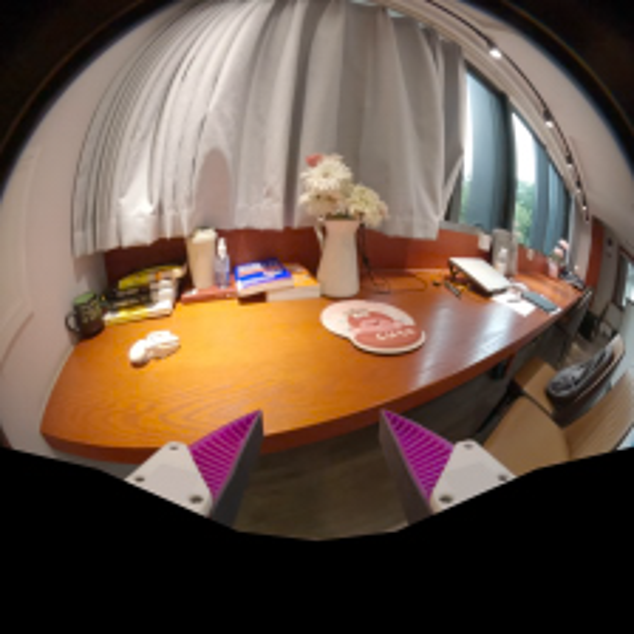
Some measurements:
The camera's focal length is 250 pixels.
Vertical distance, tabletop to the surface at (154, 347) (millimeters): 20
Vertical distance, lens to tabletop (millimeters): 276
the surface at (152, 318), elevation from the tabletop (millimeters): 0
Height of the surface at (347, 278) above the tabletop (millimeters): 56
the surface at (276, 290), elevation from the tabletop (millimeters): 30
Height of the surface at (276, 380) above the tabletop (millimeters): 0
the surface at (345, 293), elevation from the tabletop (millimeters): 16
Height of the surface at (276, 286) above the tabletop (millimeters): 45
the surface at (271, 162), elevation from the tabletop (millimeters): 365
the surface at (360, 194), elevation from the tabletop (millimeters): 289
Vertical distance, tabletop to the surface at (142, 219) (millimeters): 250
